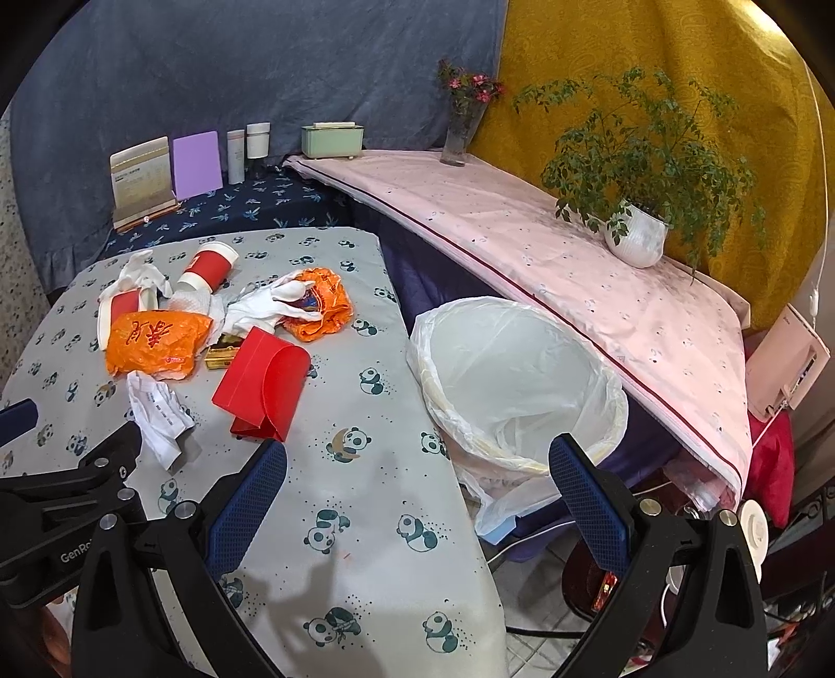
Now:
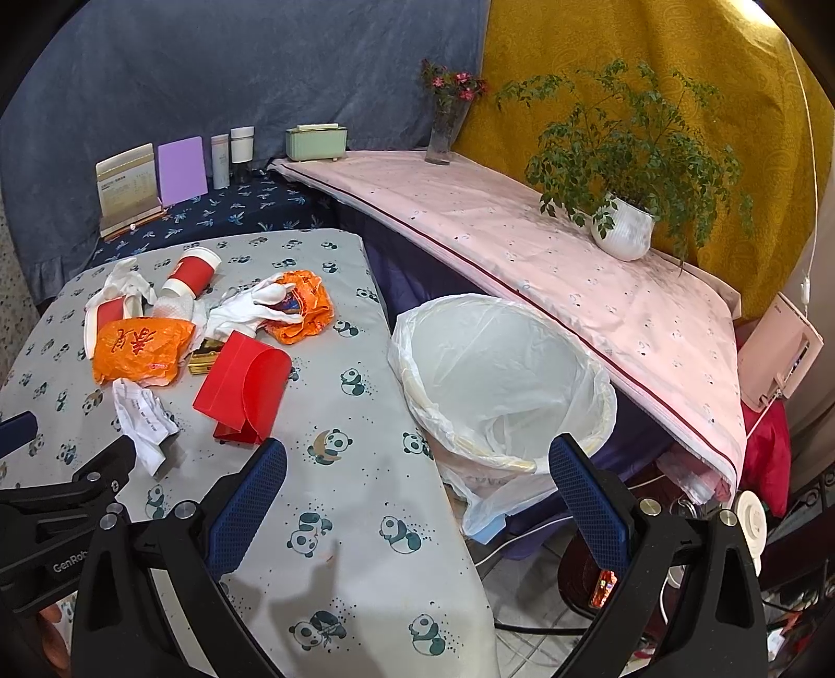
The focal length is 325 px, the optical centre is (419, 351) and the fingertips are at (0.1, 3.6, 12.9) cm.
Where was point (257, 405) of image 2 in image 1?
[276, 402]
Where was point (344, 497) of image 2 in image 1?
[363, 495]
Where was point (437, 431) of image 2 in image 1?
[455, 432]
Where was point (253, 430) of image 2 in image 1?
[272, 426]
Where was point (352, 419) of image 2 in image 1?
[371, 417]
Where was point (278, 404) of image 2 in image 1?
[297, 401]
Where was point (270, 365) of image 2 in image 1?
[289, 362]
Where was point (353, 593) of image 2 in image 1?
[368, 590]
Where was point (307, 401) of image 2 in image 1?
[326, 399]
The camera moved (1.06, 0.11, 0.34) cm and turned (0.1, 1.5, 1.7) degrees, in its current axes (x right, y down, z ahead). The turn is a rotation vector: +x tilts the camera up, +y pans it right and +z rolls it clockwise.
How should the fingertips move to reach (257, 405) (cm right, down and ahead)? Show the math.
Same point in image 1: (276, 402)
Lens distortion: too large to triangulate
Depth ≈ 24.2 cm
Right of the camera ≈ -13.4 cm
Down from the camera ≈ 4.5 cm
Offset = (right, down, depth) - fingertips = (-13.4, 4.5, 24.2) - (0.1, 3.6, 12.9) = (-13.5, 0.9, 11.3) cm
Would the fingertips close on that exact spot? no
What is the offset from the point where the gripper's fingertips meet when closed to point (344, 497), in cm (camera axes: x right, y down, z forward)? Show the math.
Same point in image 1: (363, 495)
Lens distortion: too large to triangulate
Depth ≈ 22.1 cm
Right of the camera ≈ -5.6 cm
Down from the camera ≈ 11.0 cm
Offset = (right, down, depth) - fingertips = (-5.6, 11.0, 22.1) - (0.1, 3.6, 12.9) = (-5.7, 7.4, 9.2) cm
Would the fingertips close on that exact spot? no
